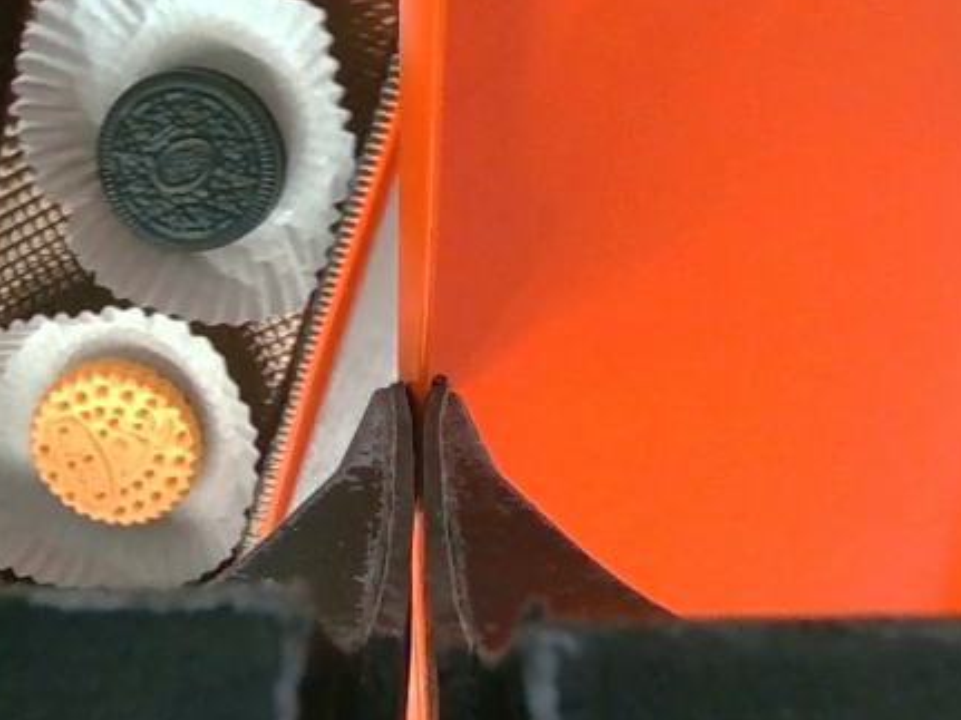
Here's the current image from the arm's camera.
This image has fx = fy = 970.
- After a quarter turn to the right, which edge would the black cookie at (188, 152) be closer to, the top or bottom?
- top
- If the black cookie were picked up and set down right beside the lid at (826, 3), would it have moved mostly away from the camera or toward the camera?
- toward the camera
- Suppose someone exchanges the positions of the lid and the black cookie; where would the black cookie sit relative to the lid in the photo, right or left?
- right
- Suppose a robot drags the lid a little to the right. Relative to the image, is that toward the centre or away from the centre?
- away from the centre
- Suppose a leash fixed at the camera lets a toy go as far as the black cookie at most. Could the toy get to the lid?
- yes
